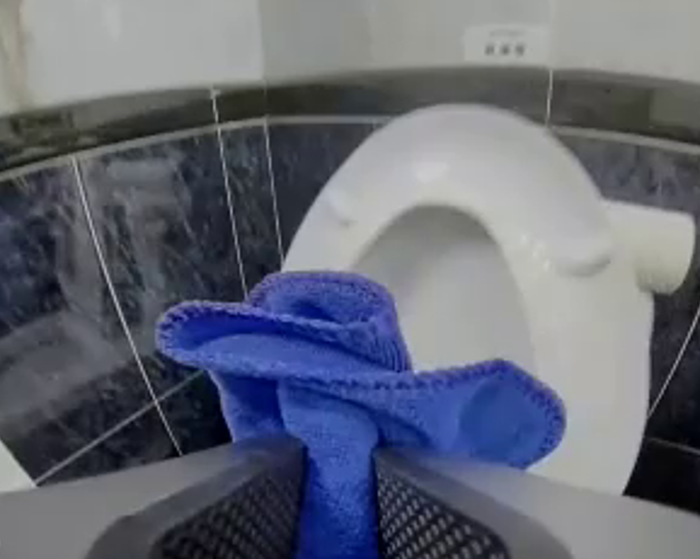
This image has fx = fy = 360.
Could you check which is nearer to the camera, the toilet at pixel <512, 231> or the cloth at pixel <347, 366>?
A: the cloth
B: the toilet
A: the cloth
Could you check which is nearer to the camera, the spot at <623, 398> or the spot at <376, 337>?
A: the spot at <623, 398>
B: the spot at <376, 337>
B: the spot at <376, 337>
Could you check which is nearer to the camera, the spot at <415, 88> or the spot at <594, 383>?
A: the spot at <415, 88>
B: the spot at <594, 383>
B: the spot at <594, 383>
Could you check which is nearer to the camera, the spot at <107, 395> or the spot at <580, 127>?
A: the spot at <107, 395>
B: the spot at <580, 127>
B: the spot at <580, 127>
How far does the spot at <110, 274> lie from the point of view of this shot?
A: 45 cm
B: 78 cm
A: 45 cm
